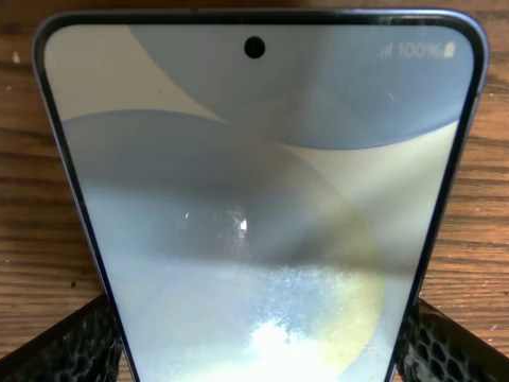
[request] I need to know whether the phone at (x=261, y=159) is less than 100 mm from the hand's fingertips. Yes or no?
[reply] Yes.
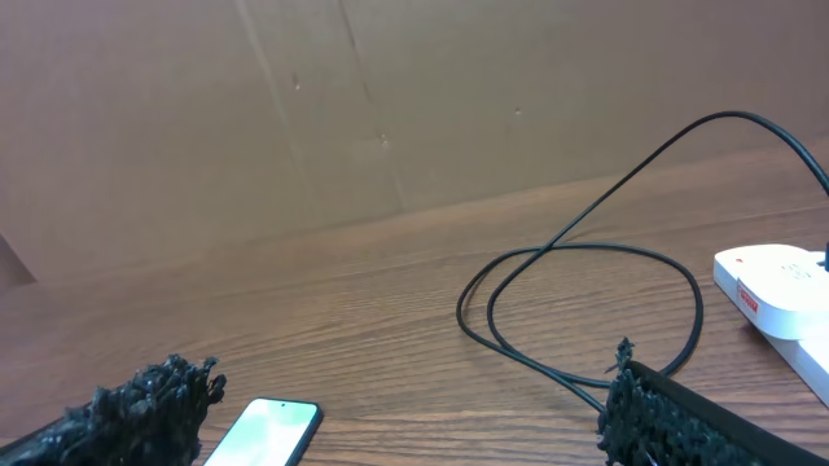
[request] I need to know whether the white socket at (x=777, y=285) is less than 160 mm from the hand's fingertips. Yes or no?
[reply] No.
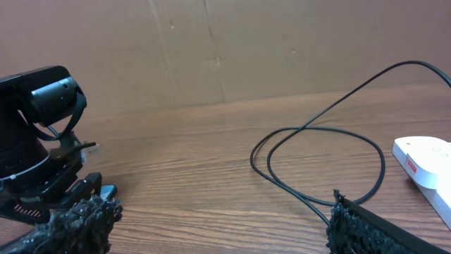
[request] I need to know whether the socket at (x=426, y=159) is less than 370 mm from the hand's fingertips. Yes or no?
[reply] Yes.
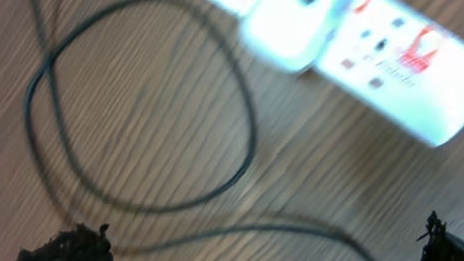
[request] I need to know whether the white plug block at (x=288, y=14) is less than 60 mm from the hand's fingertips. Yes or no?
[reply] No.
